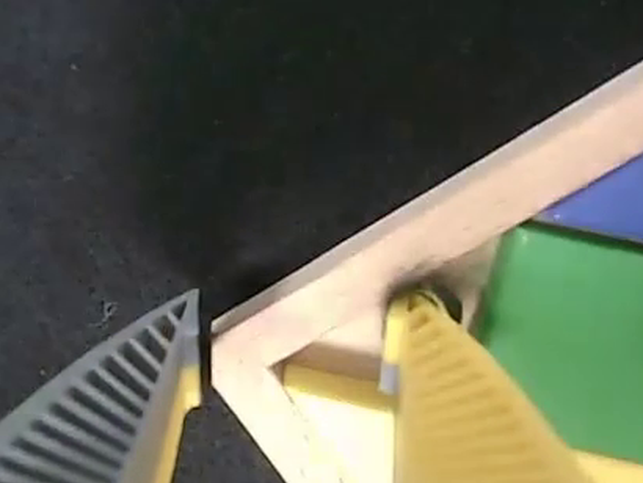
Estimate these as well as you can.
### how far away is the point at column 383, row 284 from the camera in this shot
~12.0 cm

### how far away is the point at column 427, row 416 from the camera in this shot
~9.7 cm

### how far away is the point at column 157, row 119 from the camera in this shot
~11.5 cm

